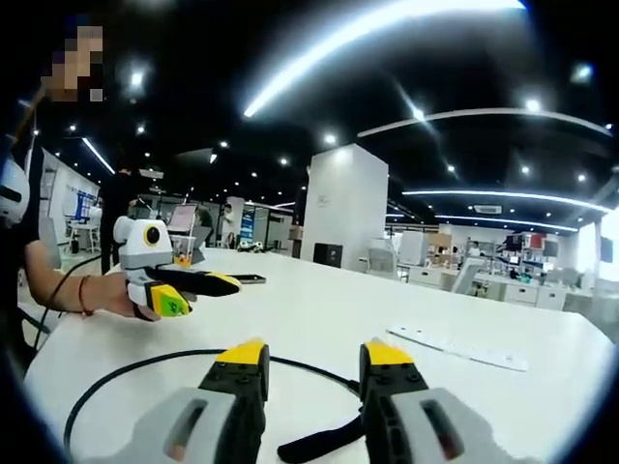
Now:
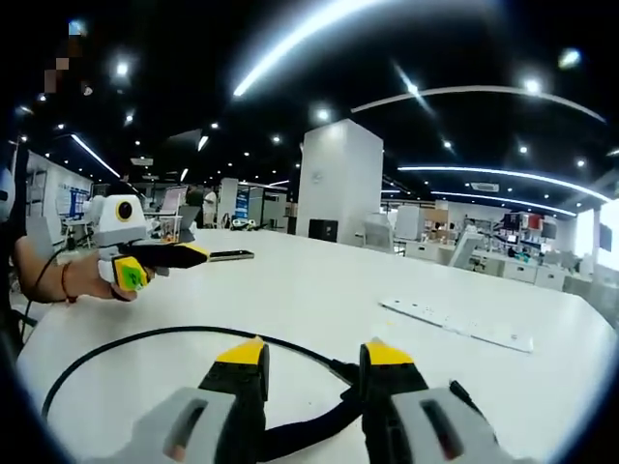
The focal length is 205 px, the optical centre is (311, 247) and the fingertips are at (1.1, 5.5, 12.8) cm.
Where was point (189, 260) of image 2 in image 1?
[220, 290]
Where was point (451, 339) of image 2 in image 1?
[452, 362]
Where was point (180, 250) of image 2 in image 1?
[211, 280]
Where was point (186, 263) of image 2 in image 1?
[216, 292]
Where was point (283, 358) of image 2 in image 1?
[295, 376]
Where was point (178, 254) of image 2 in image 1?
[209, 283]
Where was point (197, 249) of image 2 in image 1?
[229, 280]
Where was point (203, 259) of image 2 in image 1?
[235, 290]
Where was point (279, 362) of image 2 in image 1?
[290, 380]
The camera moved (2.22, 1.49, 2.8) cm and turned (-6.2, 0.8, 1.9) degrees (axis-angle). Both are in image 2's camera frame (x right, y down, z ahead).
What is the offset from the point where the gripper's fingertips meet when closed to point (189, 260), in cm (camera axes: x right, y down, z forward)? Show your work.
Same point in image 1: (220, 290)
Lens distortion: too large to triangulate
Depth by eye ≈ 19.5 cm
Right of the camera ≈ -13.4 cm
Down from the camera ≈ 1.4 cm
From the fingertips = (right, down, depth) - fingertips = (-13.4, 1.4, 19.5) - (1.1, 5.5, 12.8) = (-14.5, -4.1, 6.7) cm
Would the fingertips close on that exact spot? no
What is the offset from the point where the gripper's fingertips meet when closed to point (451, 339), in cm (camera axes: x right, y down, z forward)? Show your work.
Same point in image 1: (452, 362)
Lens distortion: too large to triangulate
Depth by eye ≈ 21.0 cm
Right of the camera ≈ 19.2 cm
Down from the camera ≈ 12.7 cm
From the fingertips = (right, down, depth) - fingertips = (19.2, 12.7, 21.0) - (1.1, 5.5, 12.8) = (18.1, 7.2, 8.2) cm
Would the fingertips close on that exact spot? no
